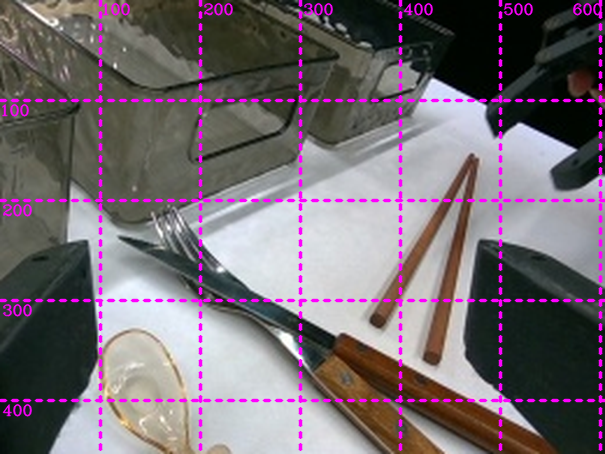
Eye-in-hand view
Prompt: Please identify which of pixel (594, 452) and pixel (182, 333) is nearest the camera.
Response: pixel (594, 452)

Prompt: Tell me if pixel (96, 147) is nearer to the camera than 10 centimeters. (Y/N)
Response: N

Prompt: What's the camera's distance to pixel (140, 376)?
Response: approx. 18.6 centimeters

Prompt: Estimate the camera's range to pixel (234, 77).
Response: approx. 23.7 centimeters

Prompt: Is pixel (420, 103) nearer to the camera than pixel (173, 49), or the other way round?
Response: pixel (173, 49)

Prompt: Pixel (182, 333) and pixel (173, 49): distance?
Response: approx. 26.4 centimeters

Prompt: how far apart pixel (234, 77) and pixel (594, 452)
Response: approx. 20.4 centimeters

